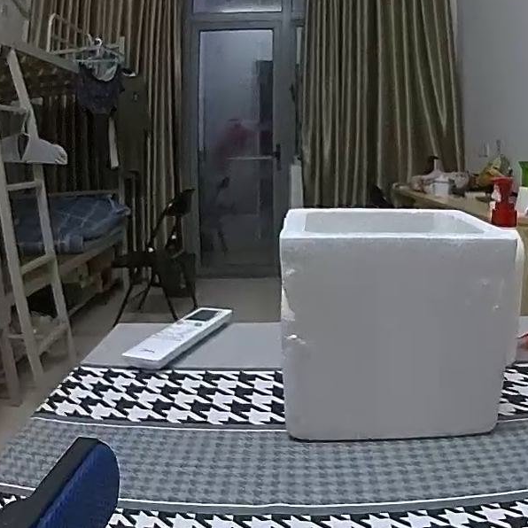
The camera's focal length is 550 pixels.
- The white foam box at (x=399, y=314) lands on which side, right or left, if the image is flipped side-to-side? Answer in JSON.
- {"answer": "left"}
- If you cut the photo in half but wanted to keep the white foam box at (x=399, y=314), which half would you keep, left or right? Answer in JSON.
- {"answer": "right"}
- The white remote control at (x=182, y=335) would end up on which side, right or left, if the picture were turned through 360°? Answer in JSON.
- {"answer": "left"}
